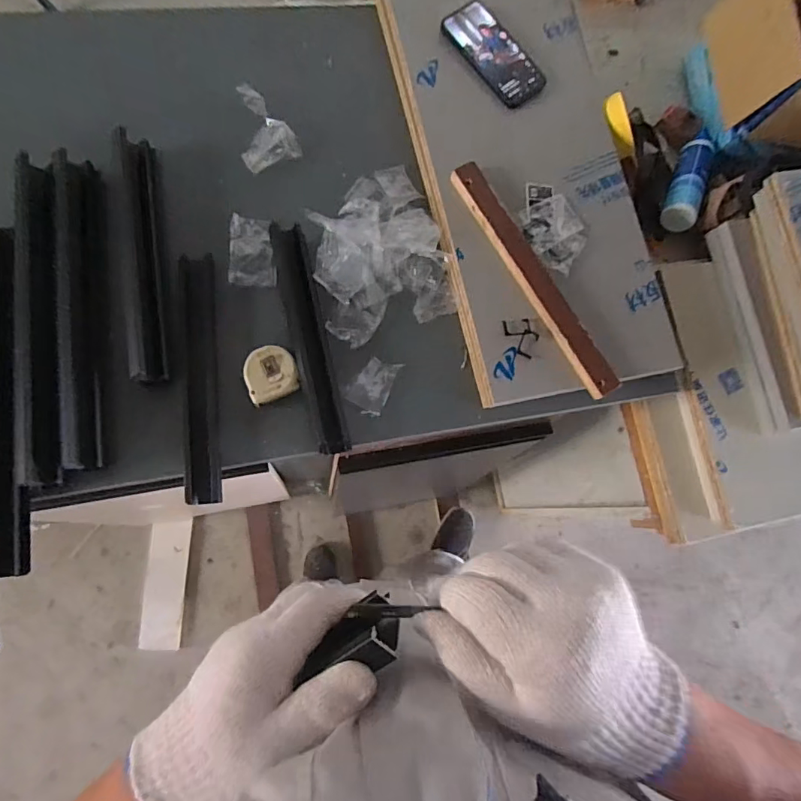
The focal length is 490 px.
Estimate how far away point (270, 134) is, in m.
0.670
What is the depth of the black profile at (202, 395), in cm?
61.3
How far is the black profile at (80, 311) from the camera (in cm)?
59.5
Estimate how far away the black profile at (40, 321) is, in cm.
58.8
